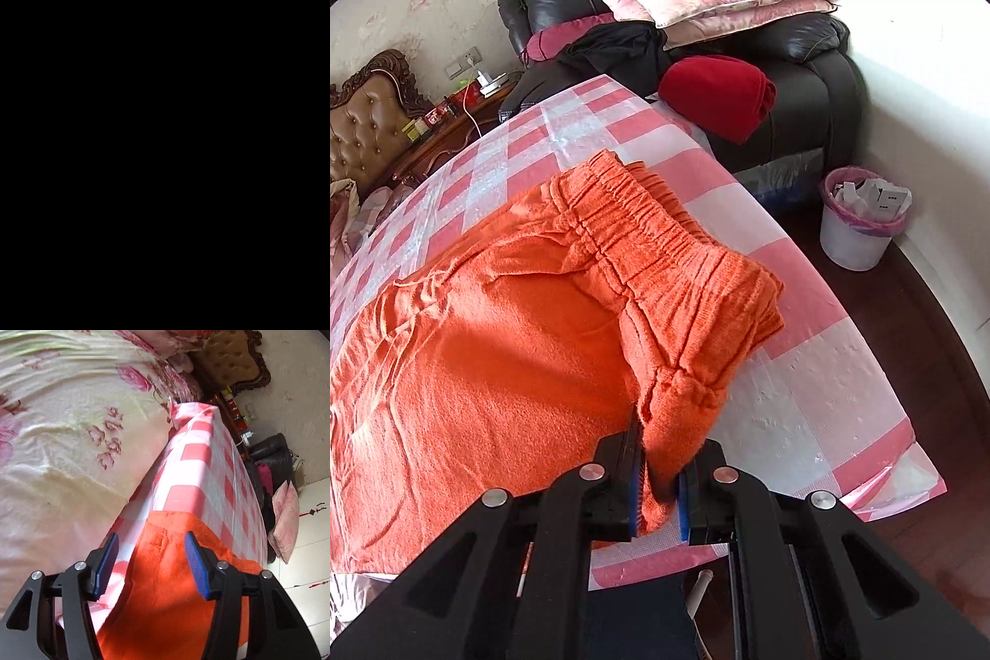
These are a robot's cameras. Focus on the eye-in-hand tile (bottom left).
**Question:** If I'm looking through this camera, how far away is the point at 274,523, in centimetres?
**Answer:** 95 cm

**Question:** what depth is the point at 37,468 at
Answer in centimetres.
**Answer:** 15 cm

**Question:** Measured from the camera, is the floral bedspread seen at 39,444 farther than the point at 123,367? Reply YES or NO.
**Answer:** NO

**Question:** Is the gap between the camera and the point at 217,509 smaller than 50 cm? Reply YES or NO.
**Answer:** YES

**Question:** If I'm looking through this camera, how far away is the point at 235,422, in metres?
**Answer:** 1.10 m

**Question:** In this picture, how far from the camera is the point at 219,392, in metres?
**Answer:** 1.01 m

